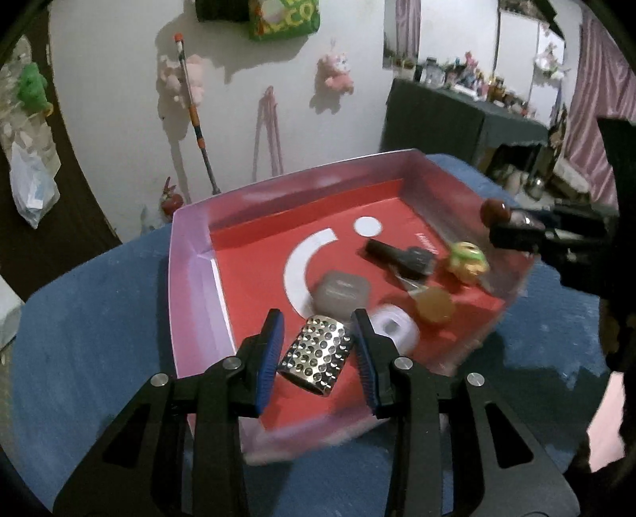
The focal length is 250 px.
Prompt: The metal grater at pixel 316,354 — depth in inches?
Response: About 3.8 inches

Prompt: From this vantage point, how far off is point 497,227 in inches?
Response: About 5.5 inches

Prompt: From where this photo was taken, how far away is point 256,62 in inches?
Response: About 34.5 inches

